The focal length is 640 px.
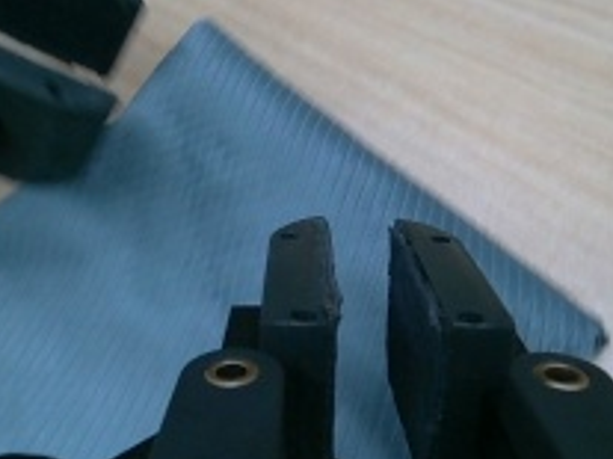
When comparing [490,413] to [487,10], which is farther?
[487,10]

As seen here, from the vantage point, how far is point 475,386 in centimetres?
7.1

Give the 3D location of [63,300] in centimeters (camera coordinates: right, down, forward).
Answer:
(-5.8, 1.7, 15.3)

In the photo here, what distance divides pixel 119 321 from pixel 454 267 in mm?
92

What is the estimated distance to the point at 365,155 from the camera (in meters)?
0.164

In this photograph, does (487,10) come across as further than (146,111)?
Yes

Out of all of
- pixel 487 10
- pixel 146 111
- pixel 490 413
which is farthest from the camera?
pixel 487 10

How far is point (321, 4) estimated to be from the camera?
204mm

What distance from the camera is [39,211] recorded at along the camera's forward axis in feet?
0.545

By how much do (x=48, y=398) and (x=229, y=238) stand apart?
0.177 ft

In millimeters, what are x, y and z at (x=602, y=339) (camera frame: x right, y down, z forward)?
(61, 23, 131)

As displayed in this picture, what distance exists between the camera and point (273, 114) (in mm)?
170

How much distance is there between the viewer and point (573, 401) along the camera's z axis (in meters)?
0.063

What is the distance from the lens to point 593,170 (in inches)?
6.14

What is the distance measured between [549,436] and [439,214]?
97 millimetres

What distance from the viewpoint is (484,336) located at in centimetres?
7.0

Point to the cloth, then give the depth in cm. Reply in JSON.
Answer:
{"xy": [122, 267], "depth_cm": 15.5}

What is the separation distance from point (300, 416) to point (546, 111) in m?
0.128
